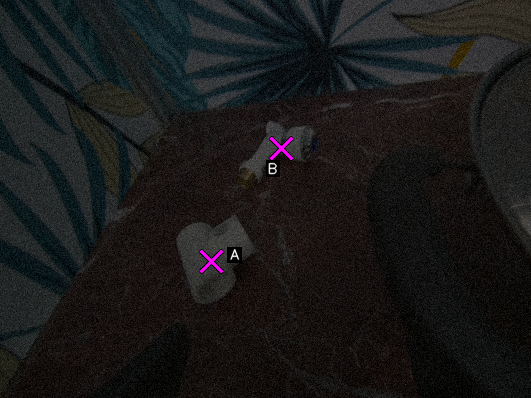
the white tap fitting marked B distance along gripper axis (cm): 21
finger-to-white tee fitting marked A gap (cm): 11
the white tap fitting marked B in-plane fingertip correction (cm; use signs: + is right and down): (-2, -2)
